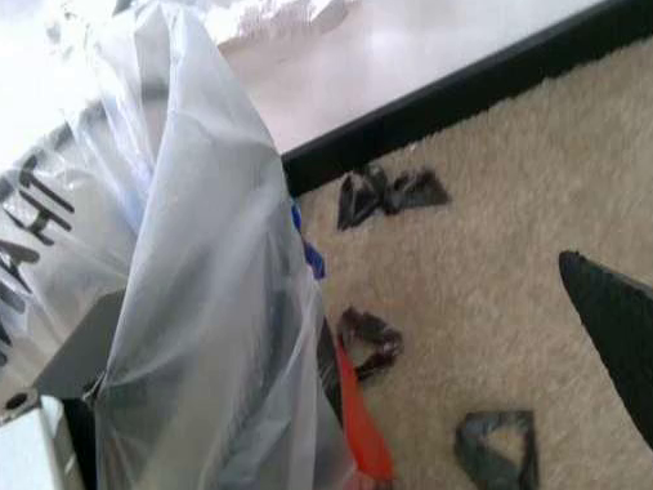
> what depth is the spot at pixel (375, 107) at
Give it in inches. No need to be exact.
18 inches
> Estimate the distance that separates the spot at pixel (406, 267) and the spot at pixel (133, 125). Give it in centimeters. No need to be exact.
30 centimeters
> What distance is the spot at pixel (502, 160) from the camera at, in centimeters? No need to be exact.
43 centimeters
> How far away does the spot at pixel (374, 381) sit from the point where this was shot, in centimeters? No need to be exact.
40 centimeters
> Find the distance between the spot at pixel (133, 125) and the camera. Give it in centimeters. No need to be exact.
18 centimeters
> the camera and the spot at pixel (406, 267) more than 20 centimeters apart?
yes
